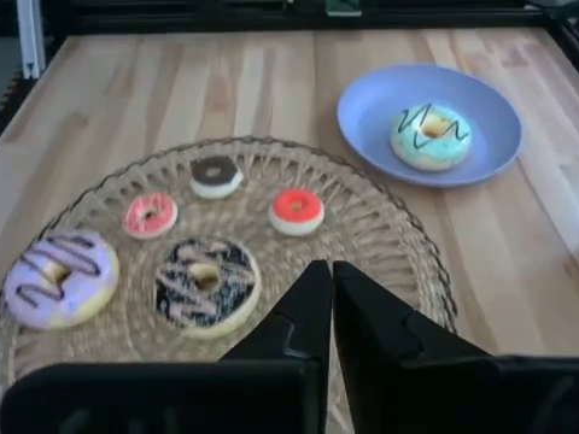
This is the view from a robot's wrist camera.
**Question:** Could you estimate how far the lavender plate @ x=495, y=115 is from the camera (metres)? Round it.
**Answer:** Around 0.43 metres.

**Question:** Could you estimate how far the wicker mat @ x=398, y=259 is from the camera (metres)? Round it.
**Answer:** Around 0.34 metres.

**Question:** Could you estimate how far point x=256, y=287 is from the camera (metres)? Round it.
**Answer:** Around 0.30 metres.

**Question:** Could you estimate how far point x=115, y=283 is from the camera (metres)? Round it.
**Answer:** Around 0.32 metres.

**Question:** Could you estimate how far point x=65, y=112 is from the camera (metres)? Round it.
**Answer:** Around 0.48 metres.

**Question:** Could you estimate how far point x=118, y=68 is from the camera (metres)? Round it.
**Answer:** Around 0.54 metres.

